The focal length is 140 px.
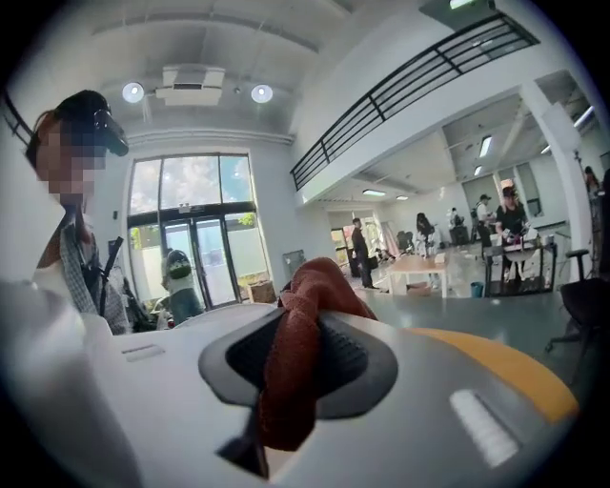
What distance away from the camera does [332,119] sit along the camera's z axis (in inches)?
106.21

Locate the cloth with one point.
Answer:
[295,353]

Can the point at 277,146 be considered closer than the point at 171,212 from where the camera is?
No

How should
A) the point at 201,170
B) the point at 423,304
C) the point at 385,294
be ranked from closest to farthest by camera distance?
the point at 423,304, the point at 385,294, the point at 201,170

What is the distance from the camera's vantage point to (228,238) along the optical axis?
359.7 cm

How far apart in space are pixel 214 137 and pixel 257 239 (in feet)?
11.075

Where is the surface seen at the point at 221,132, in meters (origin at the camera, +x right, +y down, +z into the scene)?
(-2.341, -3.123, 3.256)

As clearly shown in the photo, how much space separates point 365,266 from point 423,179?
3614mm

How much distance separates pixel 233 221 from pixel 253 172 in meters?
1.527

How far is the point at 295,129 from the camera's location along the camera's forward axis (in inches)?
150.69

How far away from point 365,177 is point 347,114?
1.492 metres

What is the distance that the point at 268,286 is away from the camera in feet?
11.272

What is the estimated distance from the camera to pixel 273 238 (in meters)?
3.855

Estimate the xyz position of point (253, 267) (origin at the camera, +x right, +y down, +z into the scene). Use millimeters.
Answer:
(-1354, 769, 3787)

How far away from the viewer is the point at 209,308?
3017 millimetres

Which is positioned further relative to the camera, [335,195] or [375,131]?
[335,195]

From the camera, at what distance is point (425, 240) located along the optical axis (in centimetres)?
234.8

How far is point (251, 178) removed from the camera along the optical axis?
13.064 feet
